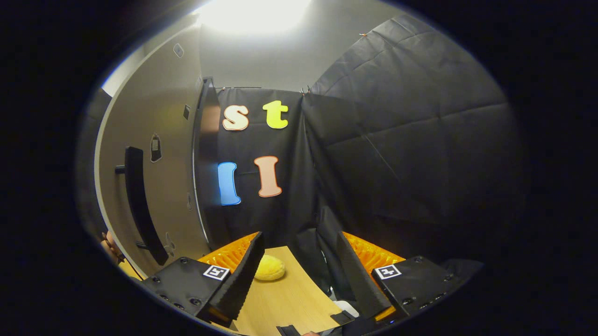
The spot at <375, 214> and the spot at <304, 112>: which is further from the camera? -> the spot at <304, 112>
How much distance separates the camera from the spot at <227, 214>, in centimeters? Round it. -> around 83 centimeters
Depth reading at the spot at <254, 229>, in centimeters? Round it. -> around 88 centimeters
